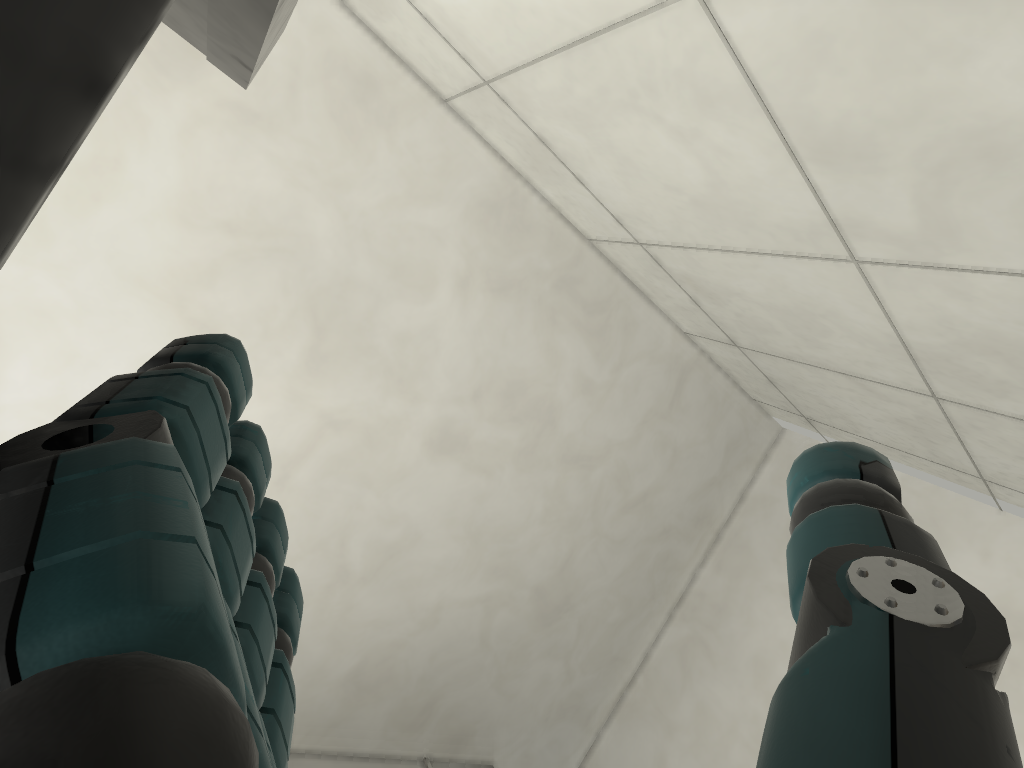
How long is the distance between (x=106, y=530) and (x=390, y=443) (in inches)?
103.53

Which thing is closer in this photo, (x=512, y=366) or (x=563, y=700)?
(x=512, y=366)

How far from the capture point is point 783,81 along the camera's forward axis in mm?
1213

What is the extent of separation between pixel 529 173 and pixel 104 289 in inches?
70.04

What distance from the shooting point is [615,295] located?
10.001 ft

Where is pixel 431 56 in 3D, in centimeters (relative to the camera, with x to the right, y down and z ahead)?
(-30.6, -124.4, 200.9)

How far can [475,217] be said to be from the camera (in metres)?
2.51

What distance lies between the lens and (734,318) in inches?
106.56

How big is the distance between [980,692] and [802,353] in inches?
113.82

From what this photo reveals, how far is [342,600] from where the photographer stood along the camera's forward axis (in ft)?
8.96

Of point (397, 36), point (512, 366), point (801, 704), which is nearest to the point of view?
point (801, 704)

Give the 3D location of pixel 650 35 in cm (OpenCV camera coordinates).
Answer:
(34.3, -86.3, 131.1)

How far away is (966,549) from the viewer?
3122 millimetres

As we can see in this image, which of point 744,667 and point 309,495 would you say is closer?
point 309,495

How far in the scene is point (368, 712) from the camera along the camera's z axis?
3.01m

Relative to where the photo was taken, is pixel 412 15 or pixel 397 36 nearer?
pixel 412 15

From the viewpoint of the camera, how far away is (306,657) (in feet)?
8.92

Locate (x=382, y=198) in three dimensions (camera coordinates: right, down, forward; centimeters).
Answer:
(-55.8, -79.9, 227.8)

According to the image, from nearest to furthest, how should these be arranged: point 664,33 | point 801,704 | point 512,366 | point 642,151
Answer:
point 801,704 < point 664,33 < point 642,151 < point 512,366

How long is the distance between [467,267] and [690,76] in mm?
1392

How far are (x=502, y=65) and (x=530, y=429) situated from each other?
1.82 m

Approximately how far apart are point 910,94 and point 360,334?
2.03 m

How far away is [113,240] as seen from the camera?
1876mm
